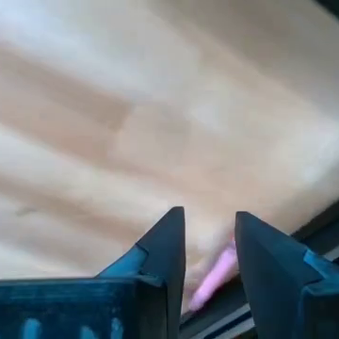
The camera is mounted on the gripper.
(1) How far to go forward till I'm level with the pink crayon at (206, 277) (centimetres)? Return JSON.
Solution: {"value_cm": 5.3}
(2) Is the pink crayon at (206, 277) on the gripper's line, within 5 centimeters? Return JSON.
Solution: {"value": false}
